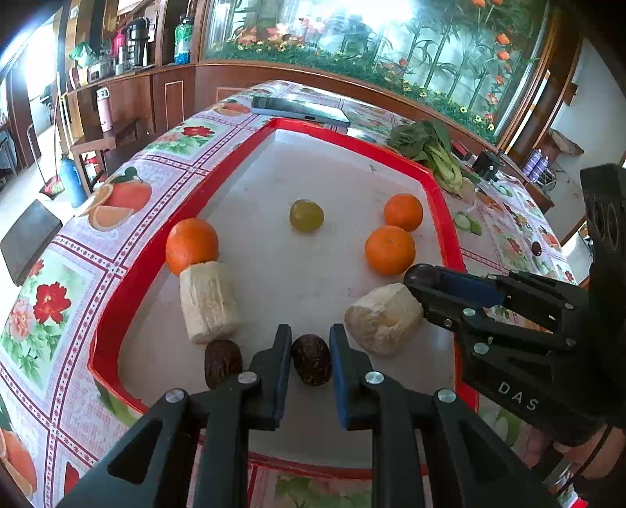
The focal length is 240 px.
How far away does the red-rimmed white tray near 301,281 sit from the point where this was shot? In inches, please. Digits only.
6.1
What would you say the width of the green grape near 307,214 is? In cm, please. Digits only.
2.6
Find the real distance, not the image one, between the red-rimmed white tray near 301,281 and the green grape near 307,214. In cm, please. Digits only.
4.9
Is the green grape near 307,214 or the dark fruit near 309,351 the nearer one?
dark fruit
